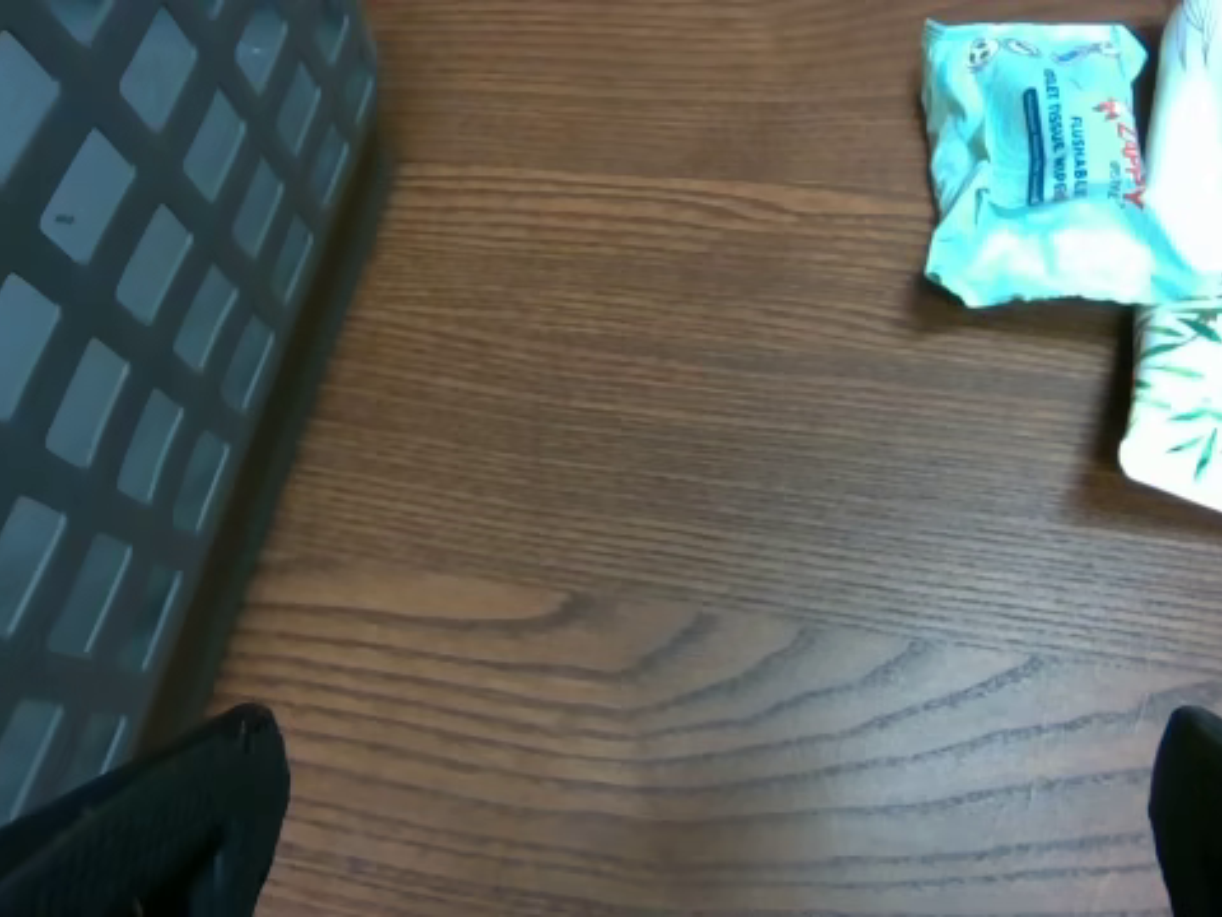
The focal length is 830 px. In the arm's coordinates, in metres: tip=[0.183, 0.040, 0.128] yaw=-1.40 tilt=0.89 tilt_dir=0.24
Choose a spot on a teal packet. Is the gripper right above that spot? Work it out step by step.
Teal packet: pixel (1045, 230)
Where the gripper would land: (743, 802)
Gap right in the image ≈ 0.094 m
Gap up in the image ≈ 0.159 m
Image right, in the arm's axes = (cos(yaw), sin(yaw)) = (cos(-1.40), sin(-1.40)) = (0.170, -0.985)
Image up, in the arm's axes = (-sin(yaw), cos(yaw)) = (0.985, 0.170)
Move = gap right × image right + gap up × image up = 0.094 × (0.170, -0.985) + 0.159 × (0.985, 0.170) = (0.173, -0.066) m
New position = tip + move = (0.183, 0.040) + (0.173, -0.066) = (0.356, -0.026) m
Distance to move = √(0.173² + (-0.066)²) = 0.185 m
Lined up (within 0.02 m)? 0.185 ≥ 0.02, so no
